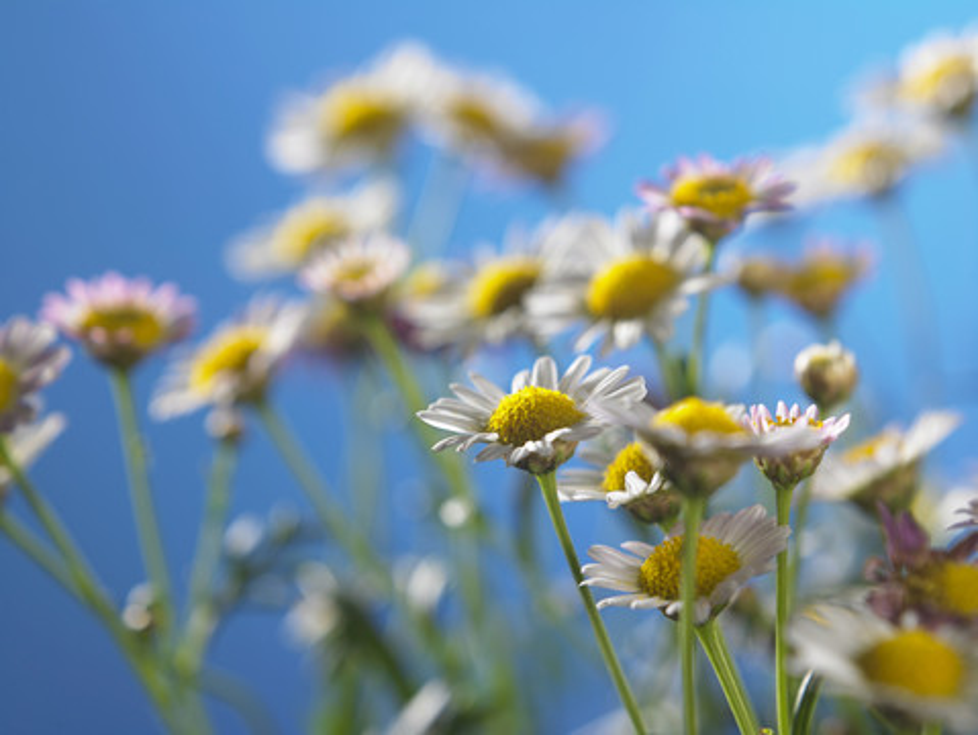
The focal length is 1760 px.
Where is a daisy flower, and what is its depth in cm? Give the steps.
Position in the image: (533, 413)
Edge pixels: (421, 419), (644, 390)
Size in the image = sqrt((644 - 421)**2 + (419 - 390)**2) = 225 px
Real size ~ 2.4 cm
Distance = focal length * real size / size in the image = 1760 * 2.4 / 225 = 18.8 cm
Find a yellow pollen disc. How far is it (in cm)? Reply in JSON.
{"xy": [915, 664], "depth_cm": 15.6}
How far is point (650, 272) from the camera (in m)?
0.25
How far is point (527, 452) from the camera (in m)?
0.18
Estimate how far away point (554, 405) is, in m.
0.19
